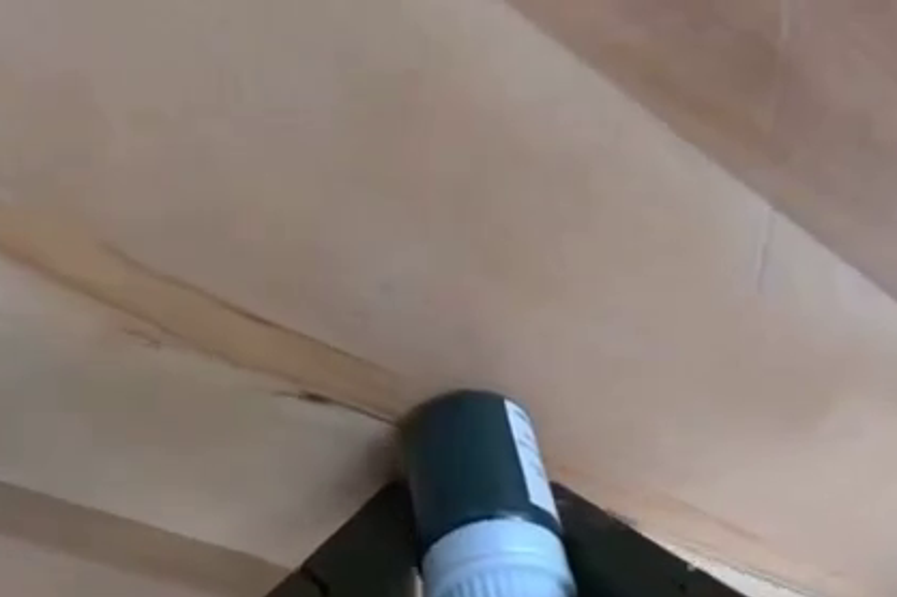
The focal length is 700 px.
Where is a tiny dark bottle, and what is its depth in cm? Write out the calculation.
Pixel: (479, 464)
Endpoints: (425, 594), (569, 572)
Size in the image = √((569 − 425)² + (594 − 572)²) = 146 px
True size ≈ 1.7 cm
Depth = focal length × true size / size in the image = 700 × 1.7 / 146 = 8.2 cm
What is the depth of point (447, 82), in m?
0.07
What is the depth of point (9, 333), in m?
0.08
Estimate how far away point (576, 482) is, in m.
0.11
